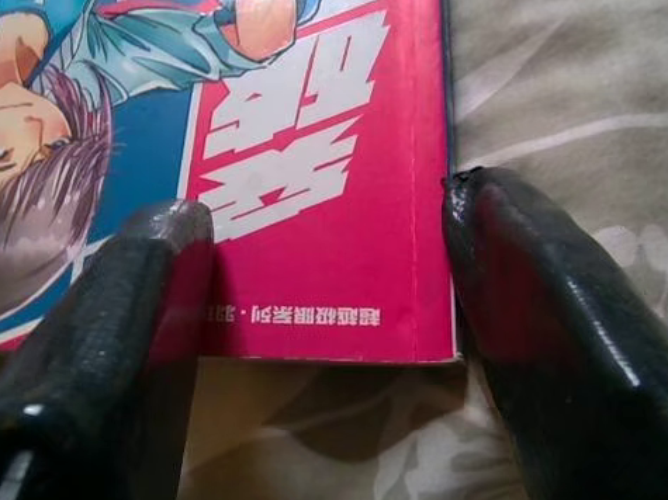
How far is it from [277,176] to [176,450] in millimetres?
54

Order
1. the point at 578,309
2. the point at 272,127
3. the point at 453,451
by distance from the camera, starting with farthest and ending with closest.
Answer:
the point at 272,127 > the point at 453,451 > the point at 578,309

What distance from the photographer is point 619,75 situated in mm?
104

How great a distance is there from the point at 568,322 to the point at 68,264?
89mm

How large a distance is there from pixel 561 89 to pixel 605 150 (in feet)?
0.048

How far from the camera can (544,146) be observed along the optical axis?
0.101 meters

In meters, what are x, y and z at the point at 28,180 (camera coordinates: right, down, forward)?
(-0.063, -0.014, 0.114)

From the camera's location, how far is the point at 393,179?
0.350ft

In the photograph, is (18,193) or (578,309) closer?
(578,309)

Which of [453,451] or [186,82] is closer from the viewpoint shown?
[453,451]

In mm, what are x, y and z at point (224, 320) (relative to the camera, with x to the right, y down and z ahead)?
(-20, 13, 104)

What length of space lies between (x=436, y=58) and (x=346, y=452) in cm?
7.4

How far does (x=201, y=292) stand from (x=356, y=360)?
29 mm

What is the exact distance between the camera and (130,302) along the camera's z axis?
63 millimetres

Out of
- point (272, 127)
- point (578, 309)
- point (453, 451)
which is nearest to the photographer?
point (578, 309)

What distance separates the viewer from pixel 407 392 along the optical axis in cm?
9.7

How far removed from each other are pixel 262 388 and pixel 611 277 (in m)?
0.061

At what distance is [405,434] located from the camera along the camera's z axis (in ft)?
0.316

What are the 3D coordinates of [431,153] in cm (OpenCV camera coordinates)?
(1.8, -1.8, 10.4)

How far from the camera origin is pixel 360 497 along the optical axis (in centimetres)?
9.6

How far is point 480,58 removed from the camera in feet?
0.353

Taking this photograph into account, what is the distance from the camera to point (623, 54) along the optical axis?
106 millimetres
